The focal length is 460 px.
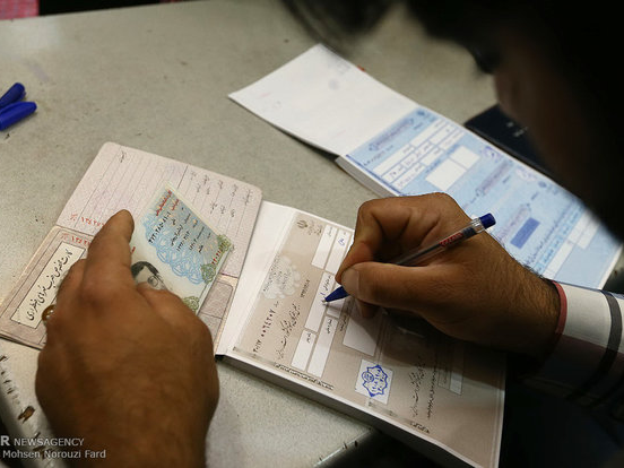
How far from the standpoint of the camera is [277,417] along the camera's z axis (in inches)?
18.9

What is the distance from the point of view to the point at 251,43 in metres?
0.95

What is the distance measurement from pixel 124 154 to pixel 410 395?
1.62ft

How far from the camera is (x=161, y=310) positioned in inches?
17.4

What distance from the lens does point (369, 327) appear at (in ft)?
1.80

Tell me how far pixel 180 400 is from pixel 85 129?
488 millimetres

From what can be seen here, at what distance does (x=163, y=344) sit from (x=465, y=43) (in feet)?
1.12

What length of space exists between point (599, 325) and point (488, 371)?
15cm

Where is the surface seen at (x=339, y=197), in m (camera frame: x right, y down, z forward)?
(0.04, -0.06, 0.71)

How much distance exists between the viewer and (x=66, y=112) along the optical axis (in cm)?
73

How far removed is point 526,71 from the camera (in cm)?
27

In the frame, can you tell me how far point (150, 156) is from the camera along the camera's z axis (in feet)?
2.18

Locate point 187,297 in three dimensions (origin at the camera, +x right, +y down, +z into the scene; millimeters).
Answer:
(-141, 72, 523)

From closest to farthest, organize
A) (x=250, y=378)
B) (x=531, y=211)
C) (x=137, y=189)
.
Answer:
1. (x=250, y=378)
2. (x=137, y=189)
3. (x=531, y=211)

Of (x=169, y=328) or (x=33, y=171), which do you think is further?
(x=33, y=171)

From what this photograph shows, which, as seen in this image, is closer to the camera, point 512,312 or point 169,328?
point 169,328

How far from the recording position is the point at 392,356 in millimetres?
530

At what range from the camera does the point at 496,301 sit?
20.4 inches

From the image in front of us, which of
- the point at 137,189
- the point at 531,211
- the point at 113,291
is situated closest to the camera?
the point at 113,291

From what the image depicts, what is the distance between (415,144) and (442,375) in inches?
16.7

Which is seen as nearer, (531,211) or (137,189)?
(137,189)

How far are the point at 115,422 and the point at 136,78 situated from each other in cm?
62

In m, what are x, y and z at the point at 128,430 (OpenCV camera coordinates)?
(-0.15, 0.16, 0.38)
